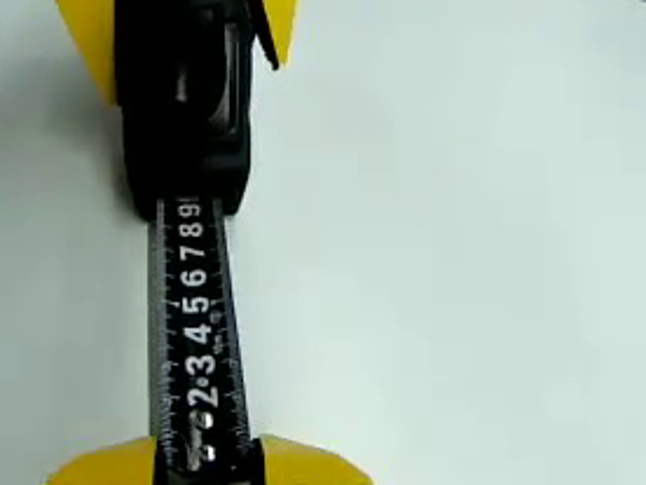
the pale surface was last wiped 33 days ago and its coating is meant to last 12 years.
> Depth to the spot at (141,446), please. Report lengths in meters.
0.096 m.
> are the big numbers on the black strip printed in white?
yes, the big numbers are white.
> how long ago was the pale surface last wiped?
it was last wiped 33 days ago.
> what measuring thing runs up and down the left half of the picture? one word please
tape
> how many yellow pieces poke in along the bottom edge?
two yellow pieces
> Which is closer: the spot at (169,394), the spot at (216,272)?
The spot at (169,394).
